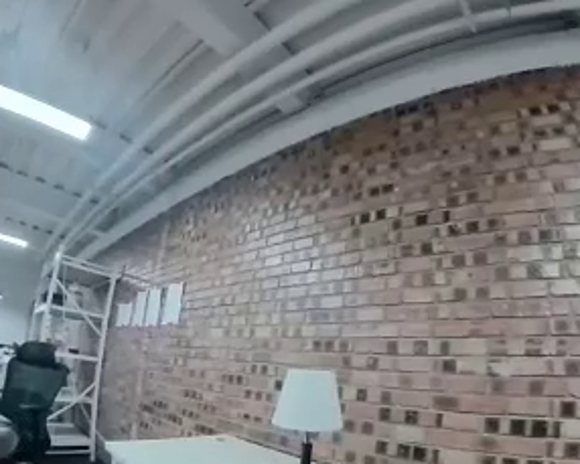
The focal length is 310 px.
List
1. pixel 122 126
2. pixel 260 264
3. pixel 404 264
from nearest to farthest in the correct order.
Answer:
pixel 404 264 < pixel 260 264 < pixel 122 126

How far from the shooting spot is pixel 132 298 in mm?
2476

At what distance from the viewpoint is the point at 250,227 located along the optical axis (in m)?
1.772

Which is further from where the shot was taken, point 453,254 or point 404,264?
point 404,264

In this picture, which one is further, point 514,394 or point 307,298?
point 307,298

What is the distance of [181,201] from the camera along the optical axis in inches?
98.82

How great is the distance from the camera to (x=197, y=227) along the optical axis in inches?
85.21

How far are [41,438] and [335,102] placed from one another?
2.710 m

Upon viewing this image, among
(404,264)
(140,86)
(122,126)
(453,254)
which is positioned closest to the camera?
(453,254)

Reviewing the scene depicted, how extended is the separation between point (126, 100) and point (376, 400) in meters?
2.682

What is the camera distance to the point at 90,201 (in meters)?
3.129

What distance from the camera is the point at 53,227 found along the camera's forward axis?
446.3cm

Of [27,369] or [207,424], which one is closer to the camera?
[207,424]

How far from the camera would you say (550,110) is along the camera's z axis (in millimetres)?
997

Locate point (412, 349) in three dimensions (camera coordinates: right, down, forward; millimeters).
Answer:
(423, 384, 937)

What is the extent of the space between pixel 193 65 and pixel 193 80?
120mm

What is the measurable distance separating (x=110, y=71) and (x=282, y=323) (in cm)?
217.2

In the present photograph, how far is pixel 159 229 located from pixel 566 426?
284.8cm

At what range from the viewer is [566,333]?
670mm

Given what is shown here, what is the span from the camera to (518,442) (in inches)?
23.74

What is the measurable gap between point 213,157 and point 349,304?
1.726 meters

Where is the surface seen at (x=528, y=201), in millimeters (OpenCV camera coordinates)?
(804, -153, 918)

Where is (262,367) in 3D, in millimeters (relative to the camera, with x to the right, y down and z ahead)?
(-133, 616, 1303)
